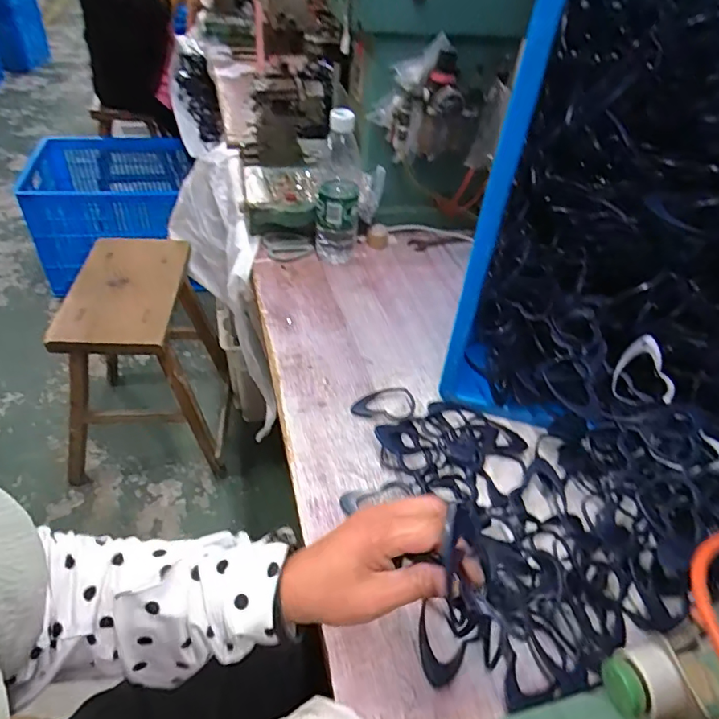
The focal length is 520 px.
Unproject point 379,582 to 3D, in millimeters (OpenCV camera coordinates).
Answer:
(12, 132, 308)

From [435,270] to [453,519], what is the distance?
62.2cm

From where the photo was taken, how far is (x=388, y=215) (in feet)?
3.006

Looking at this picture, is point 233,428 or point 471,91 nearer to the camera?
point 471,91

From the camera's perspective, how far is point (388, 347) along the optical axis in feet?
2.350

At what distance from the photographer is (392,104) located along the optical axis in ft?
2.583

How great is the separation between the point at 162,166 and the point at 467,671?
2.214 metres

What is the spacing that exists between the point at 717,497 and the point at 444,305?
1.378ft

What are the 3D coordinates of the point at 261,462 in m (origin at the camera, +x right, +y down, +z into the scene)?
(-0.263, 0.276, 1.399)

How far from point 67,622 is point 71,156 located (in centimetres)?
212.4

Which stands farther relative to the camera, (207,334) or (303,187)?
(207,334)

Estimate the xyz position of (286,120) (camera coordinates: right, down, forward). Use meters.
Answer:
(-0.133, -0.437, 0.949)

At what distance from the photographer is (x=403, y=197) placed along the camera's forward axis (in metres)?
0.899

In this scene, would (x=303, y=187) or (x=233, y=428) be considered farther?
(x=233, y=428)

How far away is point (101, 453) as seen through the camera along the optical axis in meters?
1.387

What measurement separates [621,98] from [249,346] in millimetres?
727

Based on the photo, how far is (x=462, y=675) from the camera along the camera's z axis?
0.419 m

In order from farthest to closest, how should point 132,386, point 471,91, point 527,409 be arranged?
point 132,386
point 471,91
point 527,409

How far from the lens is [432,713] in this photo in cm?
39.8

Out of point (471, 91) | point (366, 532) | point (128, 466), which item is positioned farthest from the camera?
point (128, 466)

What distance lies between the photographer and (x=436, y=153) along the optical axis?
0.853 meters

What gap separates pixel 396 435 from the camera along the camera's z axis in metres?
0.578

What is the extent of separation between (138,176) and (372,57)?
1705mm
